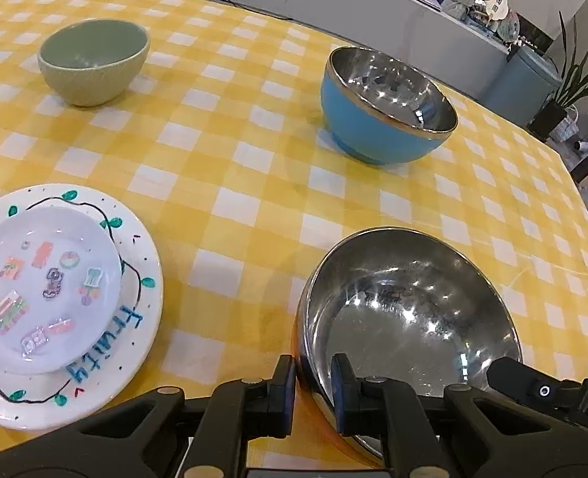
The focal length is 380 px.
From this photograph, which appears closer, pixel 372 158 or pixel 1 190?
pixel 1 190

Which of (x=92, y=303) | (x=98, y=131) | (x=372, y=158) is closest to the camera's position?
(x=92, y=303)

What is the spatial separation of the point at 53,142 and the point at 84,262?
128 millimetres

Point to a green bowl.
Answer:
(93, 60)

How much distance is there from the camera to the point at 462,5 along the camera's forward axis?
1.363m

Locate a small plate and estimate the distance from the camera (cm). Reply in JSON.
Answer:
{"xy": [43, 287], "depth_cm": 16.9}

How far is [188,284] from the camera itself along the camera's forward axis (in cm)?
21.8

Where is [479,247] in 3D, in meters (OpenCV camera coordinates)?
(0.169, 0.006, 0.323)

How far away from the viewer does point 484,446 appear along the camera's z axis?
6.0 centimetres

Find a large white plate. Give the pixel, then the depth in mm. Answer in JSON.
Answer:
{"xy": [139, 336], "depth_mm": 172}

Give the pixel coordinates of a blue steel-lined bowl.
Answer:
[386, 107]

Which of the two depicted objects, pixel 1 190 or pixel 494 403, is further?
pixel 1 190

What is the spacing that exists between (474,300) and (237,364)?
0.133 metres

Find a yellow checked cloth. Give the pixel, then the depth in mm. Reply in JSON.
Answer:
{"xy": [234, 171], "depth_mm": 281}

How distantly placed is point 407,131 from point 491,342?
6.58 inches

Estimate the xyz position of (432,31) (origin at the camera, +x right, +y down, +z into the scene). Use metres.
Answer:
(0.572, -0.903, 1.400)

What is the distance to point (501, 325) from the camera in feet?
0.576

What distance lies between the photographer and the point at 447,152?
1.319 ft

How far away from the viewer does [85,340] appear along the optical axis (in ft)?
0.526

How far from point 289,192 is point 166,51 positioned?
0.723 feet

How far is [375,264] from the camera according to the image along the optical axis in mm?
191

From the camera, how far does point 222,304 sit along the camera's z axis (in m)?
0.217
